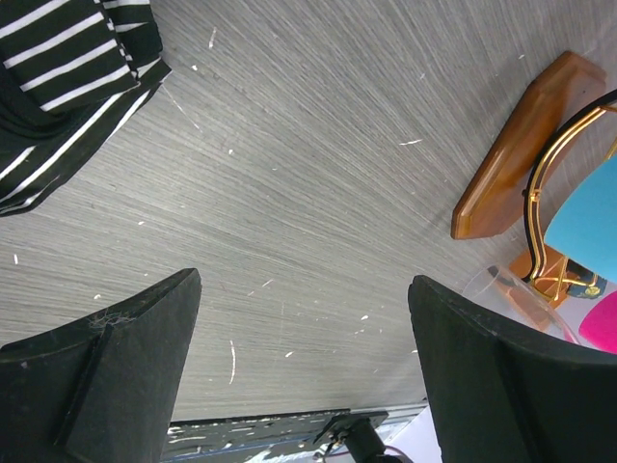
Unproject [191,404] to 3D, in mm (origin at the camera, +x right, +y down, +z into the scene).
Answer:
(-124, 182, 398)

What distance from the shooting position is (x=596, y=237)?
0.26 meters

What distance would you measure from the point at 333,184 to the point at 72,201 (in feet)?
0.59

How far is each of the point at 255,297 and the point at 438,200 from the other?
0.21 meters

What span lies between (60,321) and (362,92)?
26.0 cm

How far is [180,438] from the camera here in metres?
0.43

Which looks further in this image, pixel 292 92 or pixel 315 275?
pixel 315 275

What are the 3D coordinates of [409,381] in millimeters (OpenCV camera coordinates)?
(199, 293, 744)

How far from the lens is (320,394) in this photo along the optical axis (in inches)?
21.88

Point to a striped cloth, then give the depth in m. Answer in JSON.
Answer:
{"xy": [59, 87], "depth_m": 0.151}

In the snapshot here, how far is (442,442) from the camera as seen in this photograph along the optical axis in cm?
11.2

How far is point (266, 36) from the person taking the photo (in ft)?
0.68

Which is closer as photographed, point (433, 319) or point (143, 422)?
point (143, 422)

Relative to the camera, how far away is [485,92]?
1.077 ft

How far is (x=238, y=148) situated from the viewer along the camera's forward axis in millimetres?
242

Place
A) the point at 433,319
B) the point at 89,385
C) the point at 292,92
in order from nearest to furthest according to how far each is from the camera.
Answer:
the point at 89,385 < the point at 433,319 < the point at 292,92

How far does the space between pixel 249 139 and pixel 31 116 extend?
0.386 ft

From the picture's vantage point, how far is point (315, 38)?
22.3 cm
